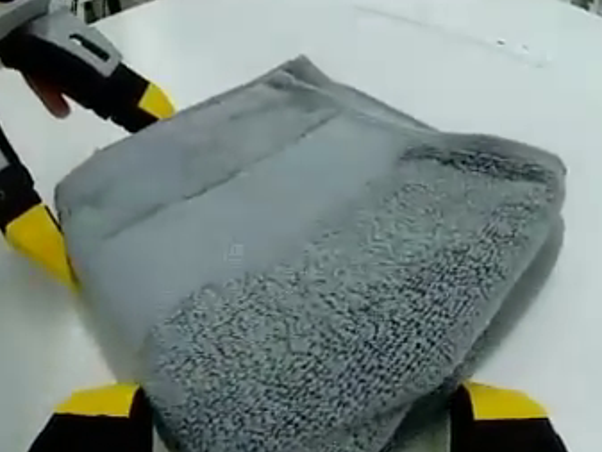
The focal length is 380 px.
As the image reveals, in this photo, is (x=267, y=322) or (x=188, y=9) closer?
(x=267, y=322)

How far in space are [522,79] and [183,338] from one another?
357 mm

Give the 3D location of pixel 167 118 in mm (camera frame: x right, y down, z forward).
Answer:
(-72, -58, 189)

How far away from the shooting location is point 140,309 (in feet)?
0.39

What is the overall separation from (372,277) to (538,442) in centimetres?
7.0

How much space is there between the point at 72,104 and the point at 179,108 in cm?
15.2

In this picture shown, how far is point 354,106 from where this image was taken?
18.9cm

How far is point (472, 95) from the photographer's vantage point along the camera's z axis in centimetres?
27.3

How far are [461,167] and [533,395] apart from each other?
0.10 m

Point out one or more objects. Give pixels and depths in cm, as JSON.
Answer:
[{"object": "towel", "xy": [309, 277], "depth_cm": 12.0}]

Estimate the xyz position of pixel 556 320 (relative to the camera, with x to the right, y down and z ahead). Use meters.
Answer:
(0.113, 0.042, 0.135)

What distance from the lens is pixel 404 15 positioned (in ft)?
1.47

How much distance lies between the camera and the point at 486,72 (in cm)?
30.6

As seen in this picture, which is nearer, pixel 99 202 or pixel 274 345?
pixel 274 345

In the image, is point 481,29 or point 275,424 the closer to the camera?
point 275,424

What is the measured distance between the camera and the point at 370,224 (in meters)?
0.13

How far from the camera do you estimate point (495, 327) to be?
136 millimetres

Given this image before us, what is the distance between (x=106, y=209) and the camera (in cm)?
15.3
